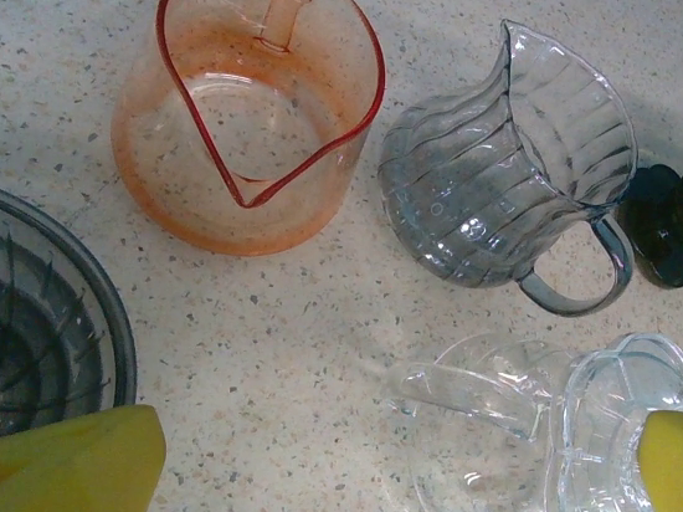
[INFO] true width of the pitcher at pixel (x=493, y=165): 114 millimetres
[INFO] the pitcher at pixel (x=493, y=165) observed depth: 197 millimetres
